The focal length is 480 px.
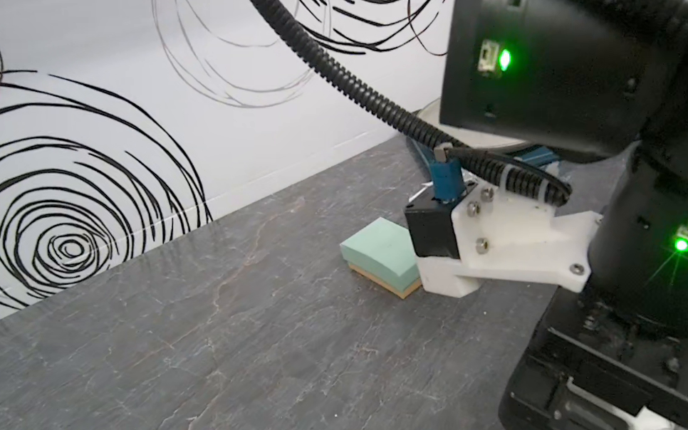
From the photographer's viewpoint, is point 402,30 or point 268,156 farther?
point 402,30

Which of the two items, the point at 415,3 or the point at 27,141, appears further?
the point at 415,3

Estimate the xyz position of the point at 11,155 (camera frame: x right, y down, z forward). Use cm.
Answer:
(-31.2, -4.7, 54.8)

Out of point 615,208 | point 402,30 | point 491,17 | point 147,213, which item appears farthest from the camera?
point 402,30

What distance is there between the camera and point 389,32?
0.698 meters

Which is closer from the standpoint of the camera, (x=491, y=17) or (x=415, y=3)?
(x=491, y=17)

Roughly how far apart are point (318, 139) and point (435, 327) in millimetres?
378

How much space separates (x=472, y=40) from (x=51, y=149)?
1.762 feet

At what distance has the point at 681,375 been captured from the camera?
14.4cm

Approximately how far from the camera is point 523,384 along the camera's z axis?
0.167 meters

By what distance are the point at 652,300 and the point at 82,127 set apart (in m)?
0.566

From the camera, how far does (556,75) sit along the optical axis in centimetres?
12.6

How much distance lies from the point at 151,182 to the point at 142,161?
0.023 m

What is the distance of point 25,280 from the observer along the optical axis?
1.885ft

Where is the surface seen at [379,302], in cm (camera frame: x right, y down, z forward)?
(3.2, 7.1, 40.7)

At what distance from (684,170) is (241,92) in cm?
55.5

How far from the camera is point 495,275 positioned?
8.20 inches

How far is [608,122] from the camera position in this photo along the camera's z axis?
0.419 feet

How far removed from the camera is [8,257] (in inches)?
22.25

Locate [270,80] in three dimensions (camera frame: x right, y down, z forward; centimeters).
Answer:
(-8.1, -14.8, 64.3)

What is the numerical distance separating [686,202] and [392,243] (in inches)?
11.67

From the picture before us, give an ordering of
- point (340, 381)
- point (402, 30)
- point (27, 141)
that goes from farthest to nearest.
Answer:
1. point (402, 30)
2. point (27, 141)
3. point (340, 381)

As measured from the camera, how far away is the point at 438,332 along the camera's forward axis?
359mm
